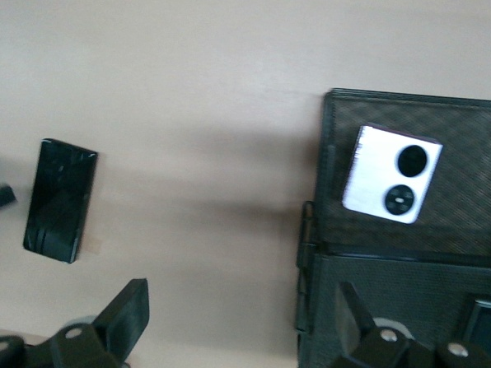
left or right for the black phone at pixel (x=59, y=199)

Left

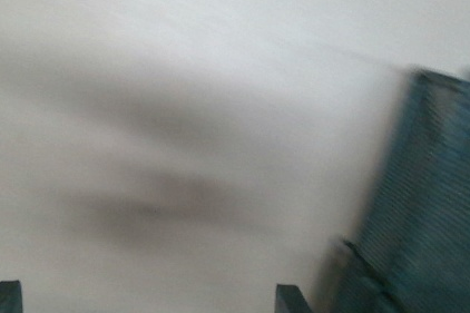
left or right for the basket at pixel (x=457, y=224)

Right

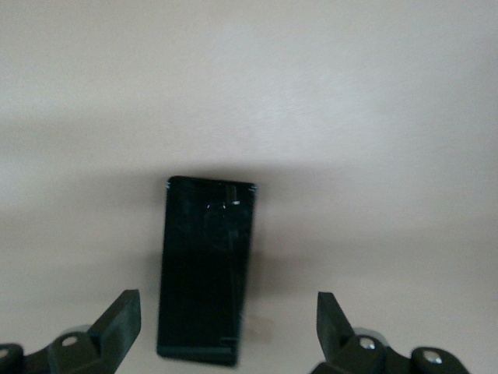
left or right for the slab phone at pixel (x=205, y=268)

Left

